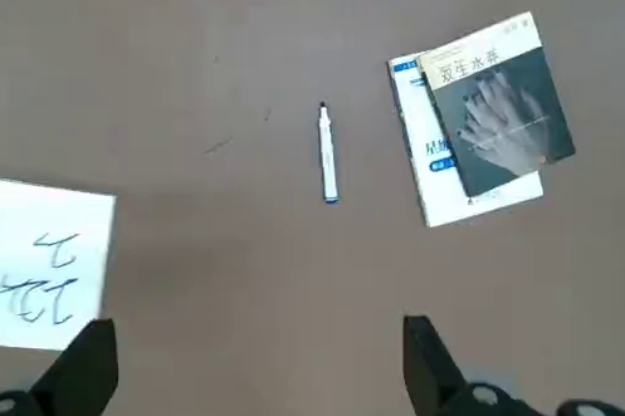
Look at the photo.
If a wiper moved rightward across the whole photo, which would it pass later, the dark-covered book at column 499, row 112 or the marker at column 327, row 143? the dark-covered book
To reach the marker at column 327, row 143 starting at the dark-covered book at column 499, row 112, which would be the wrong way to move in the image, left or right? right
